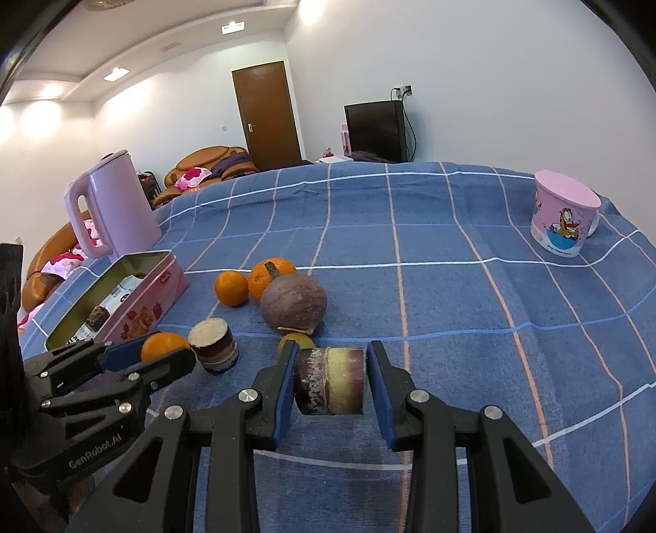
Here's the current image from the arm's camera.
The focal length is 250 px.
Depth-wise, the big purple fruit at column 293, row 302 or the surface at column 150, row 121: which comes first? the big purple fruit at column 293, row 302
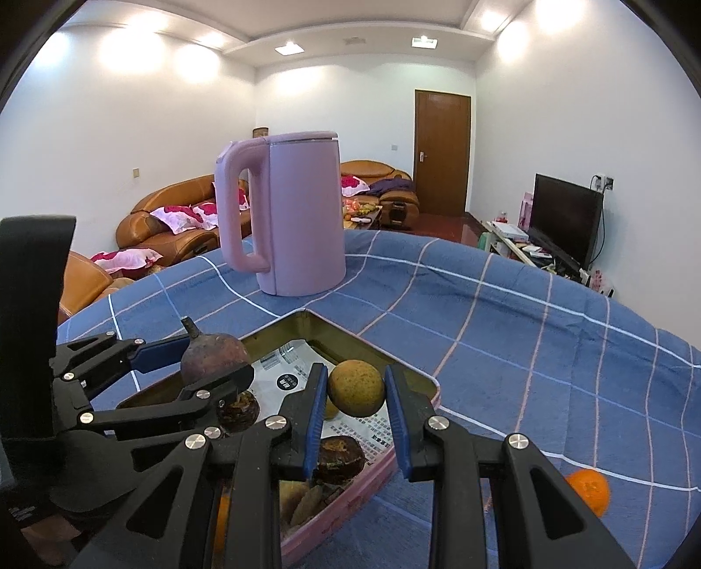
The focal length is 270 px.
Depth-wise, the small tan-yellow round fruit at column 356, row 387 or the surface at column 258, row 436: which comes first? the surface at column 258, row 436
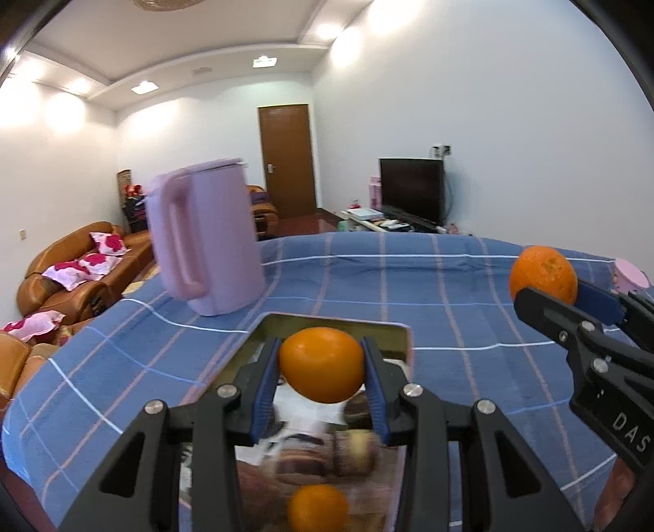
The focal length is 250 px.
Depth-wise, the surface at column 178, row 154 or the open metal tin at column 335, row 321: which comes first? the open metal tin at column 335, row 321
